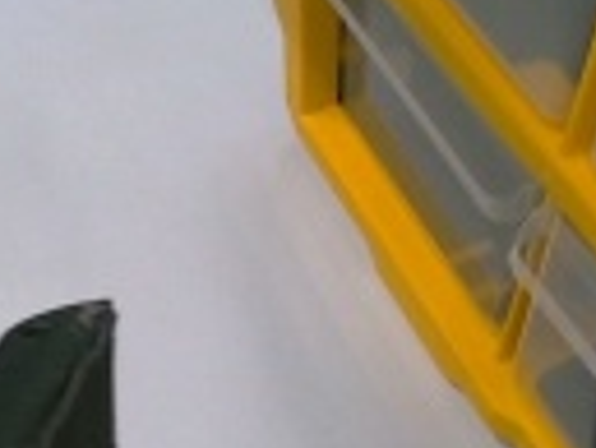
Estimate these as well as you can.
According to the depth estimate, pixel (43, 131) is 40.8 cm from the camera.
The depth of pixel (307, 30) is 35.3 cm.
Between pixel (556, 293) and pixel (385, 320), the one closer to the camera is pixel (556, 293).
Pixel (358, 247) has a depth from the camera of 37.2 cm.
